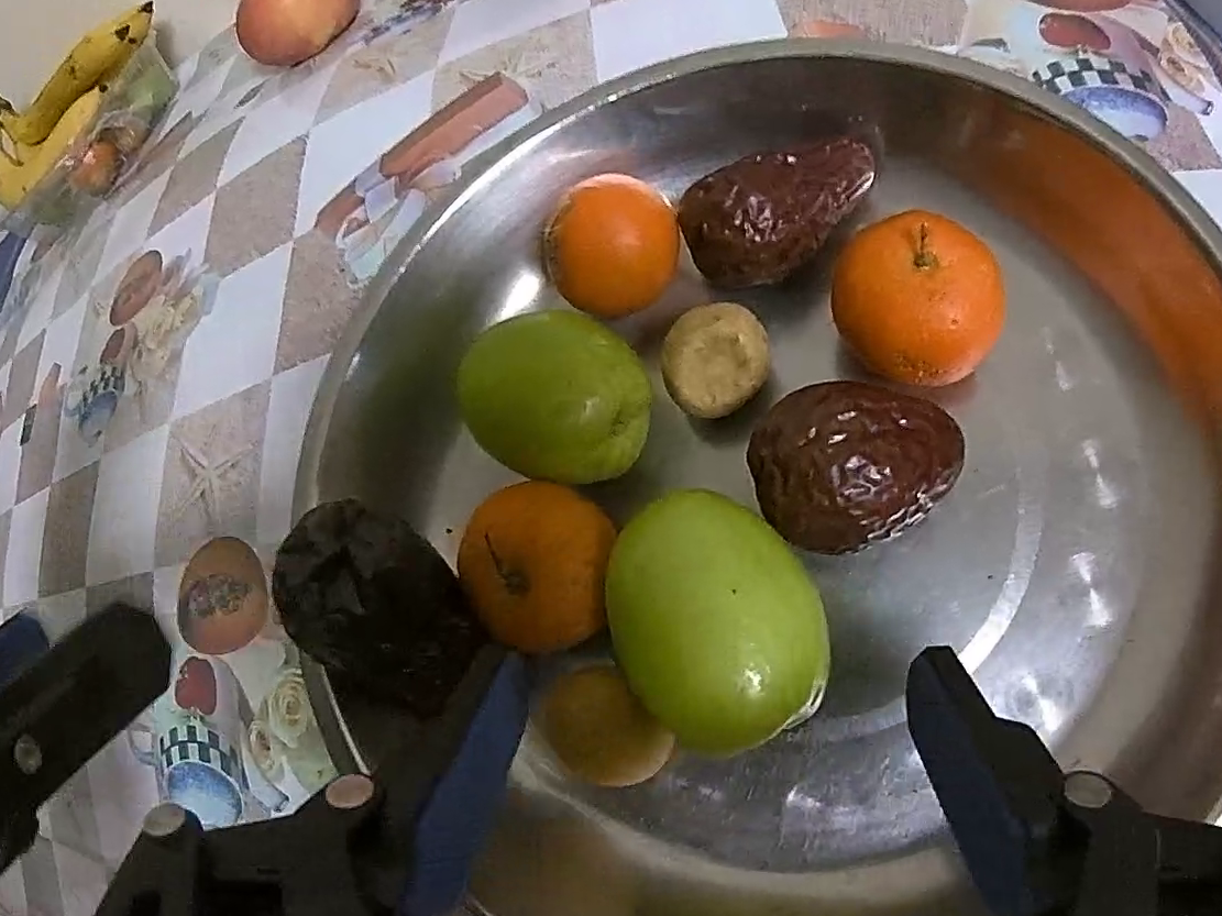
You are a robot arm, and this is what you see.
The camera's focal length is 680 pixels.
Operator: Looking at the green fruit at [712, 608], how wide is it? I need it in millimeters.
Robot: 38 millimeters
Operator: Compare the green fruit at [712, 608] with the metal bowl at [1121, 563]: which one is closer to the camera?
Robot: the green fruit
